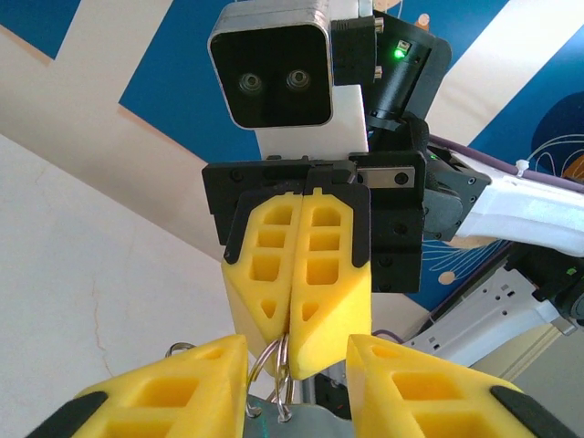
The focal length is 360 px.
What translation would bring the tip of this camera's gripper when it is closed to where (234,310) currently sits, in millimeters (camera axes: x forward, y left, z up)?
(28, 21, 4)

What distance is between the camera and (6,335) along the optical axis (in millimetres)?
347

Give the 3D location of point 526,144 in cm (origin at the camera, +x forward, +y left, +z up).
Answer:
(65.7, -43.2, 13.6)

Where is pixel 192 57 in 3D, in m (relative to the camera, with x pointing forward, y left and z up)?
(0.581, 0.162, 0.263)

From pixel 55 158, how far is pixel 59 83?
0.134m

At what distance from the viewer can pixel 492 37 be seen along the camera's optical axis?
579 millimetres

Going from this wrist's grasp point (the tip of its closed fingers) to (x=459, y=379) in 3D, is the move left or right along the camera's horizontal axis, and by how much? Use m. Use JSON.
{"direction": "right", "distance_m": 0.030}

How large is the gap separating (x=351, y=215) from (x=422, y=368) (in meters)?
0.066

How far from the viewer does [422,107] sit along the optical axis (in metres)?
0.230

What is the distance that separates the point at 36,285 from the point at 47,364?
0.336 ft

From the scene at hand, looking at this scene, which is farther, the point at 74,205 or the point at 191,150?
the point at 191,150

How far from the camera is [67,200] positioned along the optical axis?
1.772ft

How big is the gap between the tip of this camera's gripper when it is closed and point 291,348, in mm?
7

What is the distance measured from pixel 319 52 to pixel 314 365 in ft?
0.338

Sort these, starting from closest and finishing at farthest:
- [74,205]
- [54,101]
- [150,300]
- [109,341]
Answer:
[109,341] → [150,300] → [74,205] → [54,101]

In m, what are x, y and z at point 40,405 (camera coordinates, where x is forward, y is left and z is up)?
(0.320, 0.227, -0.168)

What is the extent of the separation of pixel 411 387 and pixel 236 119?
0.119m

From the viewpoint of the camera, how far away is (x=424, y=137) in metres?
0.230

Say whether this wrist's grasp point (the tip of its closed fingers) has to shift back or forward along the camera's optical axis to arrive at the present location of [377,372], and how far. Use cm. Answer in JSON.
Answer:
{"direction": "back", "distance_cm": 2.4}

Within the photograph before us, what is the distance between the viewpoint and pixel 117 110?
0.614 meters

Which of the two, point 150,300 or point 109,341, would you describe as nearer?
point 109,341

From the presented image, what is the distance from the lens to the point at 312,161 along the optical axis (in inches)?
6.45

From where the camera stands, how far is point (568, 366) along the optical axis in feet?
5.944

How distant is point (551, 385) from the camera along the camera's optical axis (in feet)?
5.994

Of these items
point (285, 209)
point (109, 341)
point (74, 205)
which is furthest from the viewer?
point (74, 205)

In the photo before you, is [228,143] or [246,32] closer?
[246,32]

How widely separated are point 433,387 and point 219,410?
42 millimetres
